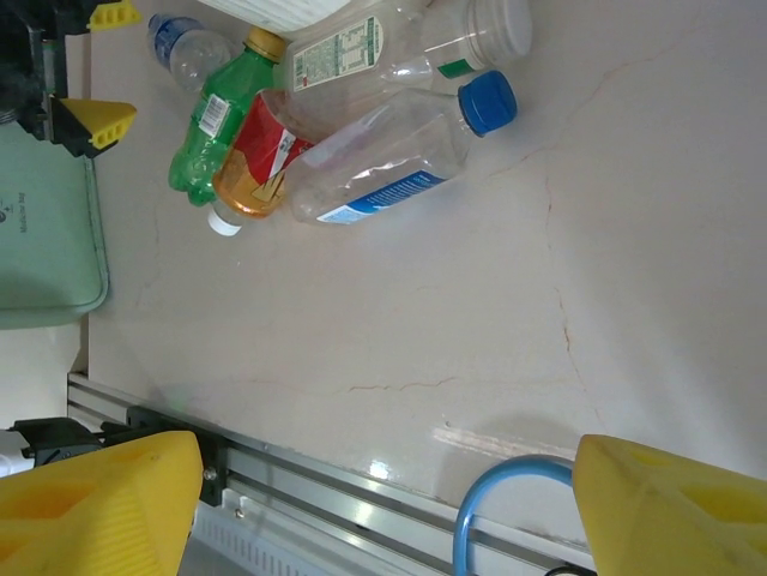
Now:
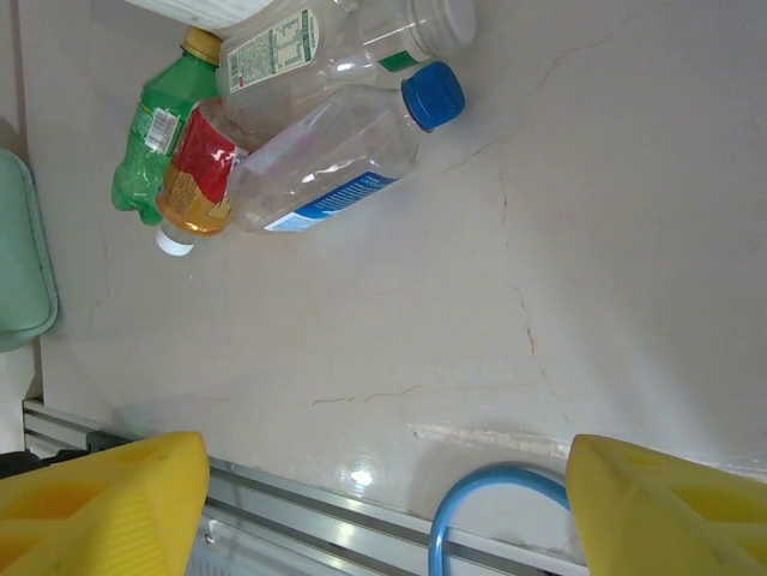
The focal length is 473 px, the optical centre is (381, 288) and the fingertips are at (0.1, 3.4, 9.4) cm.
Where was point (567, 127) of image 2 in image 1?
[615, 138]
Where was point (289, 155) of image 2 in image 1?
[345, 151]
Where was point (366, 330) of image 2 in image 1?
[406, 322]
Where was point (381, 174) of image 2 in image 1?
[433, 174]
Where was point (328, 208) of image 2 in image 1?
[379, 203]
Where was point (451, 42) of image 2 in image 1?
[507, 53]
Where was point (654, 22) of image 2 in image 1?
[708, 39]
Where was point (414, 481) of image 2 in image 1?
[443, 469]
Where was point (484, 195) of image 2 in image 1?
[530, 198]
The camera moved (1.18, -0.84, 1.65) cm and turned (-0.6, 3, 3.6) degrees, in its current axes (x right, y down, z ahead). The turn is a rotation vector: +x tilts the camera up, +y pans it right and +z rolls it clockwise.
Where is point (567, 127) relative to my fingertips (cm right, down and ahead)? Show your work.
Match in image 1: (615, 138)
Lens distortion: small
Corrected for the turn = (615, 138) rotated by (0.6, -3, -3.6) degrees = (576, 123)
Disparity in x = 576 - 567 = 9 px, too small to triangulate
Depth by eye: about 24.0 cm
Right of the camera = (x - centre x) * depth / focal length = (567 - 381) * 24.0 / 473 = 9.4 cm
Down from the camera = (y - centre y) * depth / focal length = (127 - 288) * 24.0 / 473 = -8.2 cm
From the fingertips = (right, down, depth) - fingertips = (9.4, -8.2, 24.0) - (0.1, 3.4, 9.4) = (9.3, -11.6, 14.6) cm
Would the fingertips close on that exact spot? no
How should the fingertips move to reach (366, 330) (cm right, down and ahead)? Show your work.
Match in image 1: (406, 322)
Lens distortion: small, but the shift is too small to rely on once the turn is undone
Depth by eye: about 31.9 cm
Right of the camera = (x - centre x) * depth / focal length = (366 - 381) * 31.9 / 473 = -1.0 cm
Down from the camera = (y - centre y) * depth / focal length = (330 - 288) * 31.9 / 473 = 2.8 cm
From the fingertips = (right, down, depth) - fingertips = (-1.0, 2.8, 31.9) - (0.1, 3.4, 9.4) = (-1.1, -0.6, 22.5) cm
Would the fingertips close on that exact spot? no
